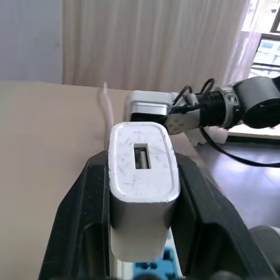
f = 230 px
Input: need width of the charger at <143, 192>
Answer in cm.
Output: About 2.1 cm.
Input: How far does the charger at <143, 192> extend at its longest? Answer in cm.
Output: Best guess, 5.7 cm.
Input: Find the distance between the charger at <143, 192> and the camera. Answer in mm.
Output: The charger at <143, 192> sits about 70 mm away.
